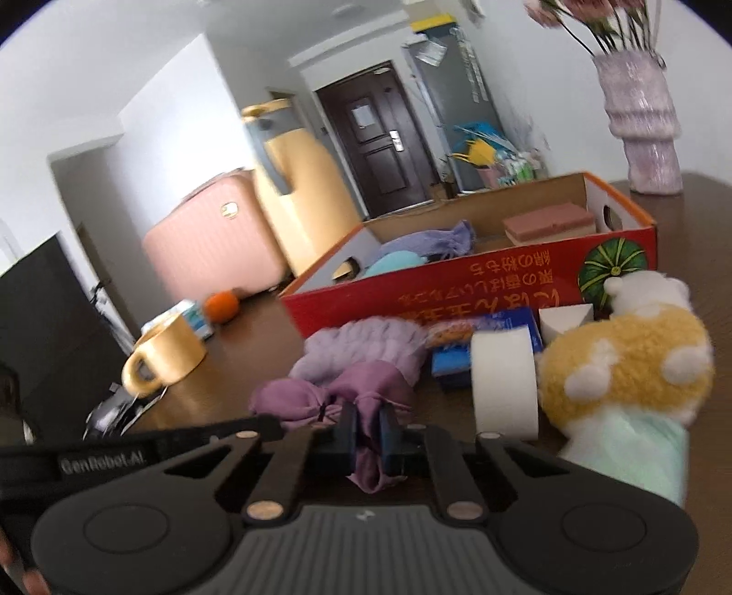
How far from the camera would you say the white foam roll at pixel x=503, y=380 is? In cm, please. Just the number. 15.3
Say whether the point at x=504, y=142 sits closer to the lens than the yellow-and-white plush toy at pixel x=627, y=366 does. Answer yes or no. No.
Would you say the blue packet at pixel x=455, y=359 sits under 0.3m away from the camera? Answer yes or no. Yes.
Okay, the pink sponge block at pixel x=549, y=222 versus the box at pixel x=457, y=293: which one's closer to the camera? box
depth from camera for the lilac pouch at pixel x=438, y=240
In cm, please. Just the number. 39.6
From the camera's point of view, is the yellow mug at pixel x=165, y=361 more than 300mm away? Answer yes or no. Yes.
